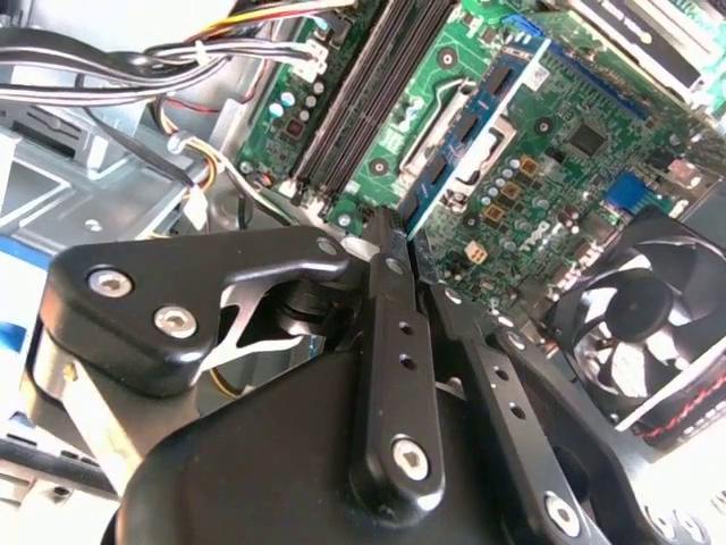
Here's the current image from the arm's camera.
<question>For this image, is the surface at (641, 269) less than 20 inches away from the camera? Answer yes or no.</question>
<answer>yes</answer>
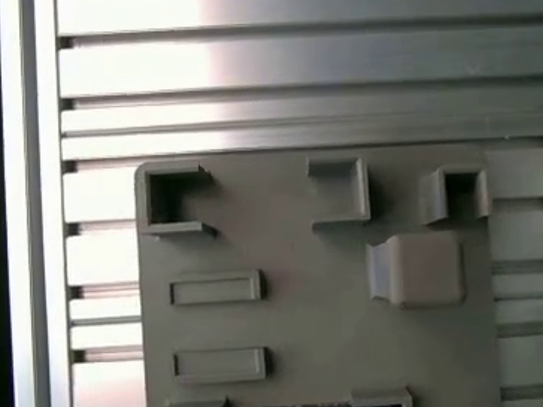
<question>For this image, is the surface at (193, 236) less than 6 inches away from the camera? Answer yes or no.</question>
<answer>no</answer>
